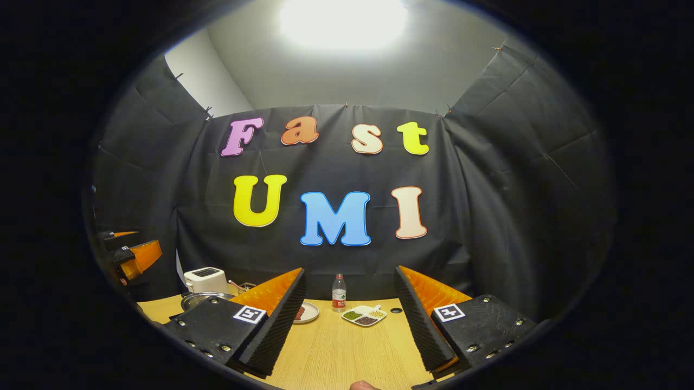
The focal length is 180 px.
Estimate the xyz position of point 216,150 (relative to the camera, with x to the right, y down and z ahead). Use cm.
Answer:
(-85.3, -35.9, 84.7)

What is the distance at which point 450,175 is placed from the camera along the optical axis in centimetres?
87.0

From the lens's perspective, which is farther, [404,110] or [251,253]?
[404,110]

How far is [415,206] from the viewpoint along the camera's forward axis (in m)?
0.87

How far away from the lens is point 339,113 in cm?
103.9

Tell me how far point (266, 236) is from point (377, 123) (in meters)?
1.01

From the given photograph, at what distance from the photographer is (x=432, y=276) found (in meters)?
0.76

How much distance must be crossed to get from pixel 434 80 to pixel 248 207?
2.75m

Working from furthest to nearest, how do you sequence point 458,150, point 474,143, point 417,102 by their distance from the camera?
point 417,102 → point 458,150 → point 474,143

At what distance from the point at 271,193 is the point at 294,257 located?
1.341 ft

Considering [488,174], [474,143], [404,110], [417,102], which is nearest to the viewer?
[488,174]

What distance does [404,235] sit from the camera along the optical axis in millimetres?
832

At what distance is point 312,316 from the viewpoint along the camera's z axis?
561 mm

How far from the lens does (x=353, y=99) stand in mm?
2301

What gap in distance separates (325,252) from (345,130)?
2.647 ft

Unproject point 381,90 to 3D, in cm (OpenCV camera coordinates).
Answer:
(50.1, -181.2, 206.2)

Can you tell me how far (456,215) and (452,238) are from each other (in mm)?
144

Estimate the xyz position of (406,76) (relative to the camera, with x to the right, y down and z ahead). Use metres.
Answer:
(0.808, -1.907, 1.712)

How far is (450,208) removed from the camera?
84.8cm

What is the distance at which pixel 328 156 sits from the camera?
94.6 centimetres

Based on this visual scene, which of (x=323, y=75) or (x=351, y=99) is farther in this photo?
(x=351, y=99)

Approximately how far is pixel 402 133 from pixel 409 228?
0.66 metres

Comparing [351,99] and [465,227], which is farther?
[351,99]
